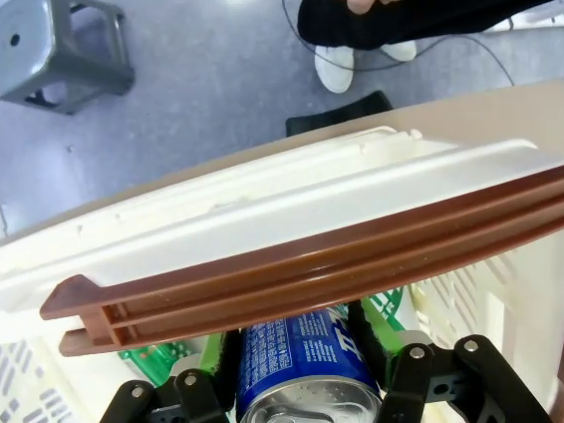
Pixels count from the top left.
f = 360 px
Looking at this photo, is the blue can located at (301, 375) farther from the camera than the surface at (68, 136)? Return JSON. Answer: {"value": false}
depth from camera for the surface at (225, 145)
Answer in cm. Return JSON. Answer: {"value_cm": 117.9}
Estimate the camera's range to the surface at (14, 99). Answer in cm. Return JSON. Answer: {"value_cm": 78.1}
am i right that the surface at (302, 90) is further from camera than the surface at (417, 360)
Return JSON. Answer: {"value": true}
Please verify whether the lens is less than 300 centimetres from the surface at (225, 135). Return JSON. Answer: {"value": true}
How far off is the surface at (5, 110) from whoever took this picture in cm? Return JSON. Answer: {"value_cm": 111.6}
